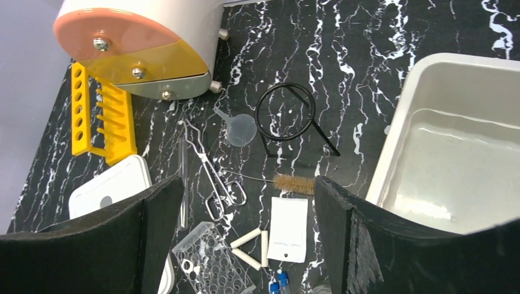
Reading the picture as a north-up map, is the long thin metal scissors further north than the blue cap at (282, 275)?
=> yes
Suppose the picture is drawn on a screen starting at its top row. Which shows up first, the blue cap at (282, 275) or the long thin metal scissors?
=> the long thin metal scissors
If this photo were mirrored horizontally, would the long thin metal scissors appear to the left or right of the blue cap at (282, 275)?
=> right
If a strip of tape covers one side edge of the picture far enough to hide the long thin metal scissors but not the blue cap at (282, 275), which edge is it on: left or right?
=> left
